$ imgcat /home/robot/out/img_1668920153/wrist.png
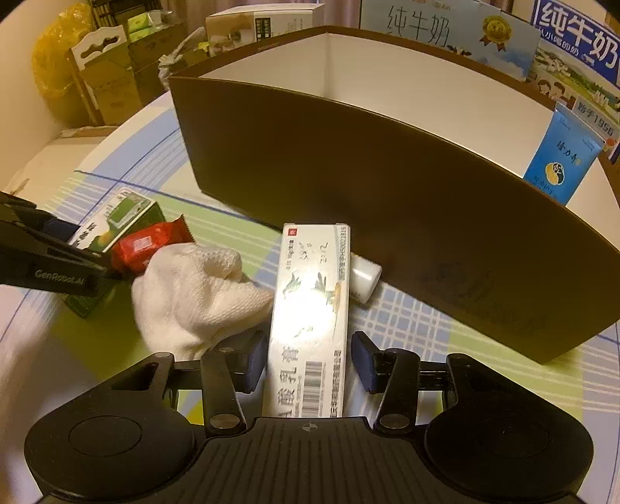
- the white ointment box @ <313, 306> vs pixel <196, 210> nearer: the white ointment box @ <313, 306>
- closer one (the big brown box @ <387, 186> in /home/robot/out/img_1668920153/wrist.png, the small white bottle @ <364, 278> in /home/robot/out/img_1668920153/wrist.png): the big brown box
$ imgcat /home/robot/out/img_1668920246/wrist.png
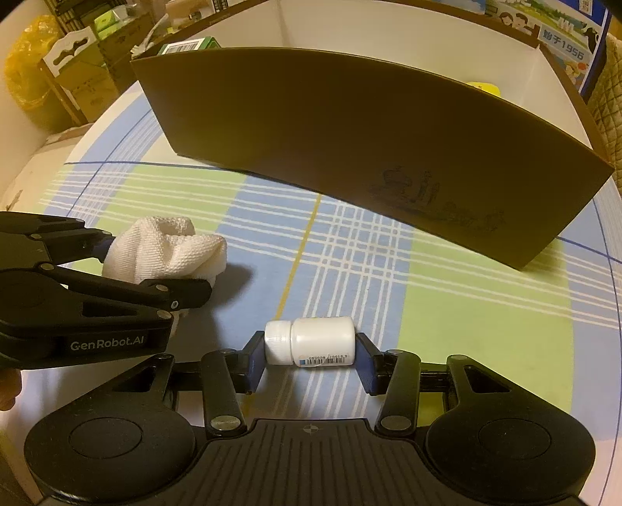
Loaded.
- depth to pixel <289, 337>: 131 mm
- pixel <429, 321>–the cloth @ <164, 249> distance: 163 mm
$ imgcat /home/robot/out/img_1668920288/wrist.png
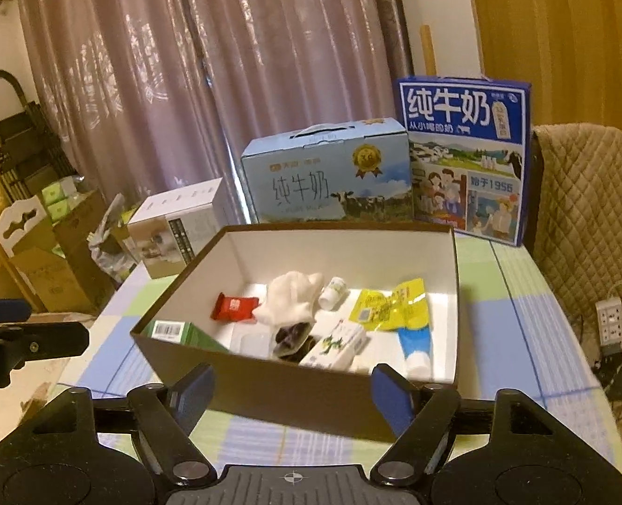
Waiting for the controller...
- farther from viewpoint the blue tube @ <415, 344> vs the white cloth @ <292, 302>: the white cloth
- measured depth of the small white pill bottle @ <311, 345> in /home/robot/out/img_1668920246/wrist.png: 129 mm
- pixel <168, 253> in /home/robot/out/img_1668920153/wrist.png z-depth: 156 mm
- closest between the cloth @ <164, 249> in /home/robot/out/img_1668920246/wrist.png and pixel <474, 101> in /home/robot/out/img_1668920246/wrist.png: pixel <474, 101> in /home/robot/out/img_1668920246/wrist.png
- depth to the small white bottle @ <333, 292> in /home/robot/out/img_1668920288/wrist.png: 497 mm
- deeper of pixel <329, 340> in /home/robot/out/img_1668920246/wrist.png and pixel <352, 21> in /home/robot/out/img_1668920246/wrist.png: pixel <352, 21> in /home/robot/out/img_1668920246/wrist.png
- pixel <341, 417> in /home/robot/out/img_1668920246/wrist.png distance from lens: 149 mm
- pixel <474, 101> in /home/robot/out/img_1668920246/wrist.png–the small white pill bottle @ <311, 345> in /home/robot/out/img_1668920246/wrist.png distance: 136 mm
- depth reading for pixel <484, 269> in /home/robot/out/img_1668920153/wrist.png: 140 mm
